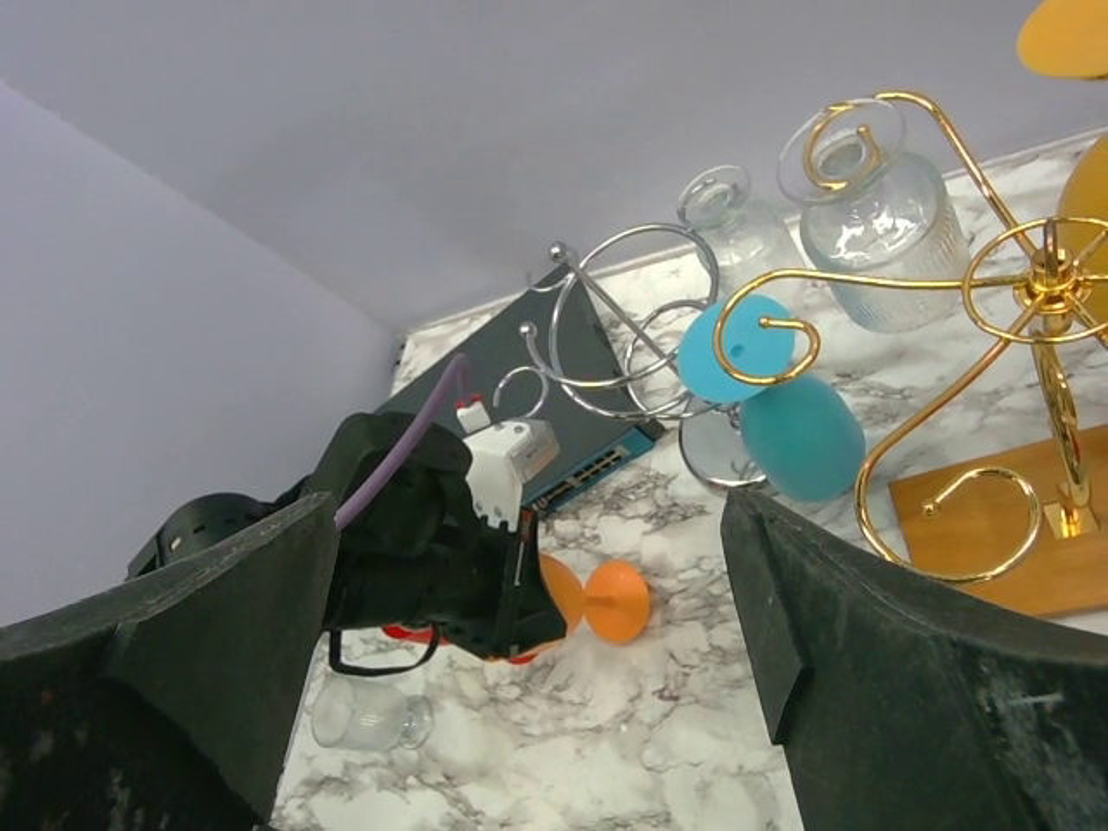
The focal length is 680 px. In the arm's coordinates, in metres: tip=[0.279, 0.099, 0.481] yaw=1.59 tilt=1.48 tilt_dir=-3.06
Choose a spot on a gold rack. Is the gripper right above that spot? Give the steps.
Gold rack: at (1022, 277)
Going straight down, the gripper lands at: (939, 750)
Error right in the picture ≈ 0.121 m
Error up in the picture ≈ 0.118 m
Picture right, in the arm's axes = (cos(yaw), sin(yaw)) = (cos(1.59), sin(1.59)) = (-0.019, 1.000)
Picture up, in the arm's axes = (-sin(yaw), cos(yaw)) = (-1.000, -0.019)
Move = error right * picture right + error up * picture up = 0.121 * (-0.019, 1.000) + 0.118 * (-1.000, -0.019) = (-0.120, 0.119) m
New position = tip + move = (0.279, 0.099) + (-0.120, 0.119) = (0.159, 0.218) m
Distance to move = sqrt((-0.120)^2 + 0.119^2) = 0.169 m
Lined up (within 0.02 m)? 0.169 >= 0.02, so no
